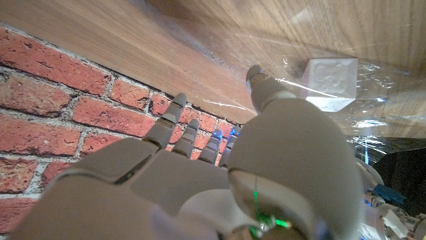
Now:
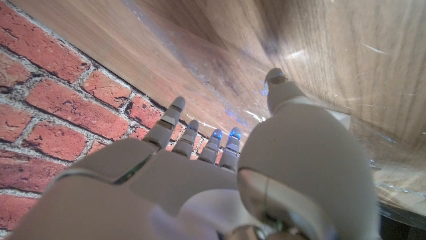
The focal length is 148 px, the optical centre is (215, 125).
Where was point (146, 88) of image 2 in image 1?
[161, 84]
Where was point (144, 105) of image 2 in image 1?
[162, 101]
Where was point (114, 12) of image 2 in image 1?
[136, 22]
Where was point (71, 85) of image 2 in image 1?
[101, 97]
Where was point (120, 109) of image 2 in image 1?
[144, 109]
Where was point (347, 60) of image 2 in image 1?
[348, 10]
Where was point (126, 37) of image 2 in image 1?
[145, 41]
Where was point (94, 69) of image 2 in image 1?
[115, 78]
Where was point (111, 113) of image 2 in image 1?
[138, 114]
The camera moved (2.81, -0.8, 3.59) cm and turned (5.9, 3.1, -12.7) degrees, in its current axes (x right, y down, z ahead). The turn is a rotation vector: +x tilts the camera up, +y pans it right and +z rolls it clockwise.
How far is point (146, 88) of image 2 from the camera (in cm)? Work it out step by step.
In image 1: (161, 84)
Lens distortion: small
Corrected for the turn = (161, 84) rotated by (-5.9, -3.1, 12.7) degrees = (162, 88)
Disparity in x = 162 - 146 = 16 px
Pixels from centre = 162 - 215 = -53 px
Depth = (focal length × move right - pixels from centre × move ahead) / disparity = (148 × 2.81 - (-53) × 3.59) / 16 = (415.88 - (-190.27)) / 16 = 606.15 / 16 = 37.9 cm
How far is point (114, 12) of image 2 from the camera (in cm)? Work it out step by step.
In image 1: (136, 22)
Lens distortion: small, but non-square pixels can throw off triangulation
Depth ≈ 17.3 cm
